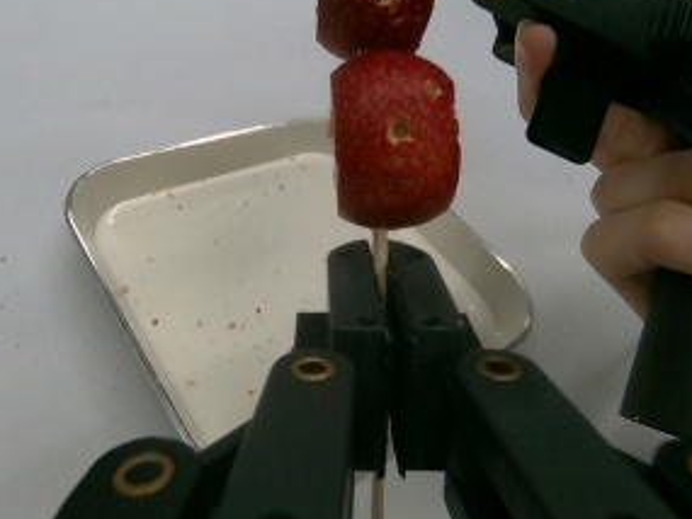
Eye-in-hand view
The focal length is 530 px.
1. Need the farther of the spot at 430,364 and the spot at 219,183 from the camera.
the spot at 219,183
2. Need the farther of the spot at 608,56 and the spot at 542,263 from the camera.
the spot at 542,263
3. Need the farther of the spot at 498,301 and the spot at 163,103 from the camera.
the spot at 163,103
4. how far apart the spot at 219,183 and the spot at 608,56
about 16.6 cm
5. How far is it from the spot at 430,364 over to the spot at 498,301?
about 16.3 cm
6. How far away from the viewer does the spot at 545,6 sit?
about 13.0 cm
